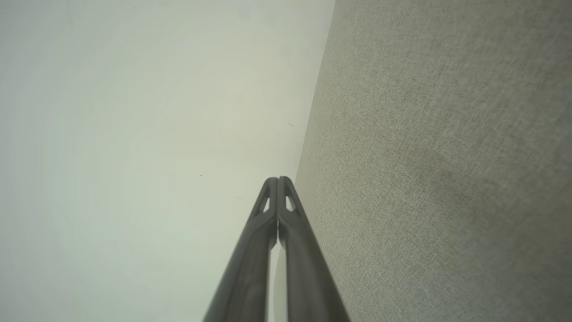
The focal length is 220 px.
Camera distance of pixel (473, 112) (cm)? Looks like 12.6 centimeters.
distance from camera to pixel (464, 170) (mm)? Roughly 130 millimeters from the viewpoint.
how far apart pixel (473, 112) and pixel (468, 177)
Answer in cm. My estimate is 3.9 centimeters.
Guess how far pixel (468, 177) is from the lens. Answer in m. 0.127 meters.
